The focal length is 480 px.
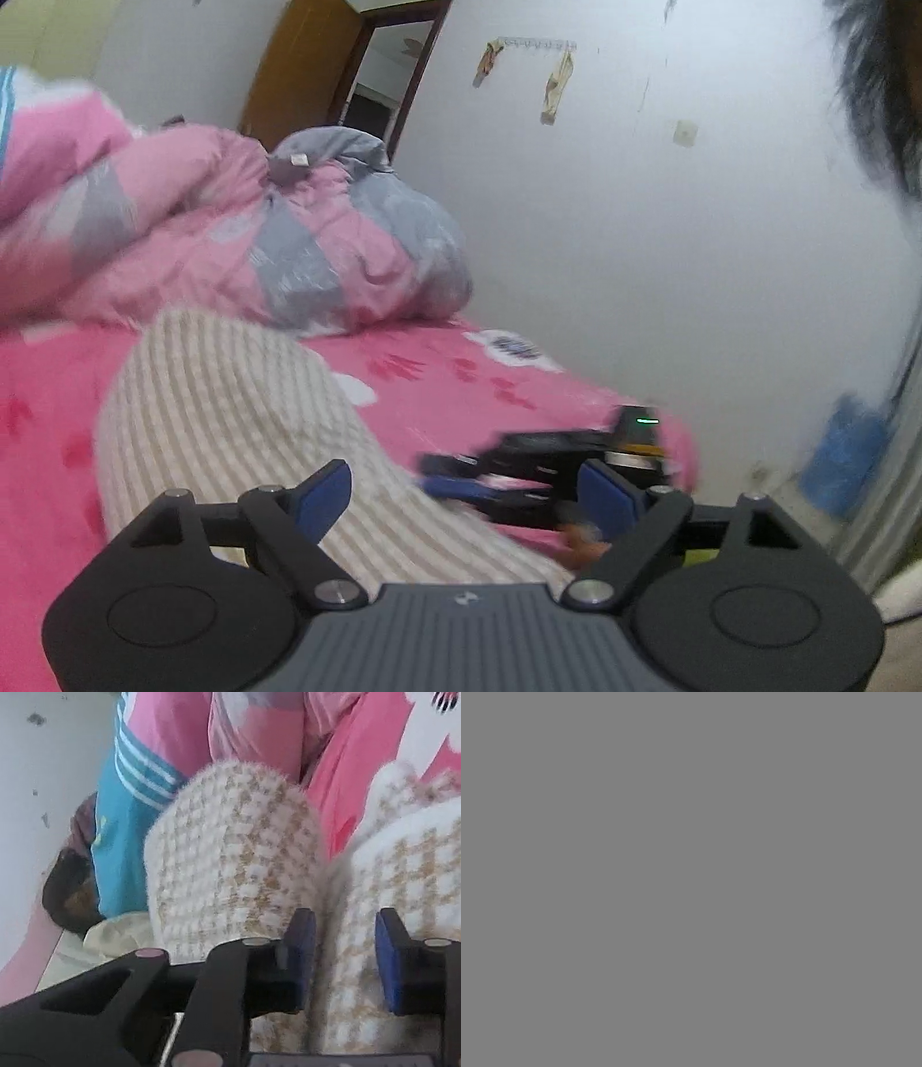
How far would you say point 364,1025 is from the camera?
150 millimetres

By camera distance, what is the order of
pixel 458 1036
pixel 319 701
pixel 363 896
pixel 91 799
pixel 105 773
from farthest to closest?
pixel 91 799, pixel 105 773, pixel 319 701, pixel 363 896, pixel 458 1036

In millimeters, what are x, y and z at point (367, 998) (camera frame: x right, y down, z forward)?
(44, 41, 156)

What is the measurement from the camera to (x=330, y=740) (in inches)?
26.34

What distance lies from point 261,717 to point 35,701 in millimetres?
1980

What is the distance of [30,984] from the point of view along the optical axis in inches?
53.78

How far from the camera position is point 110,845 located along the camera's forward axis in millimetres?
889

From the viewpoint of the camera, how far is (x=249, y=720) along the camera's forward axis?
0.69 meters

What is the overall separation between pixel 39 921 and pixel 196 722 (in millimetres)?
1034

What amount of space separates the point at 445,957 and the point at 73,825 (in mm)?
1386

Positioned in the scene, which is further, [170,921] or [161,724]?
[161,724]

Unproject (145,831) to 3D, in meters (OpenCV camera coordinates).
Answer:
(-0.144, -0.077, 0.806)

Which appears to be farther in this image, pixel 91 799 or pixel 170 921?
pixel 91 799

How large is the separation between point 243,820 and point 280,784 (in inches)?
1.06

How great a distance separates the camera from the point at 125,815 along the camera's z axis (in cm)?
80.7

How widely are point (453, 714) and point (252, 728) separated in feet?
1.42

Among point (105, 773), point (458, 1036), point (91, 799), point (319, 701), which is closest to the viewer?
point (458, 1036)

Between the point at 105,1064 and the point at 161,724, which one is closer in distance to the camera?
the point at 105,1064

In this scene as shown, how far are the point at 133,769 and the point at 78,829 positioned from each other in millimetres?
644

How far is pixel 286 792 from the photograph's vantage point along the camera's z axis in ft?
0.78

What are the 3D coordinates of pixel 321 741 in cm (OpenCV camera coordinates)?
(13.7, -20.9, 71.2)

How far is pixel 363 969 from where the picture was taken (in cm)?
16.5

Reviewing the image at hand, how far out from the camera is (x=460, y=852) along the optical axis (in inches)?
6.19
